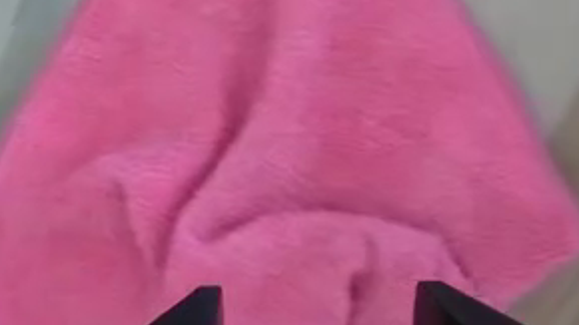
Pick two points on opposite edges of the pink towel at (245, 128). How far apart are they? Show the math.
Actual span ≈ 21.0 cm
Edges: (66, 32), (533, 284)
Apparent span = √((533 - 66)² + (284 - 32)²) = 531 px
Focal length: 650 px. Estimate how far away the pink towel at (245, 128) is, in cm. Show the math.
Depth = focal length · actual span / apparent span = 650 · 21.0 / 531 = 25.7 cm
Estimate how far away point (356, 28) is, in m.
0.24
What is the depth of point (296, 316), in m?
0.26
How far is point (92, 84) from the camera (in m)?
0.27
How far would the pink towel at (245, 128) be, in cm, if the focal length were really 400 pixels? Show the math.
Depth = focal length · actual span / apparent span = 400 · 21.0 / 531 = 15.8 cm
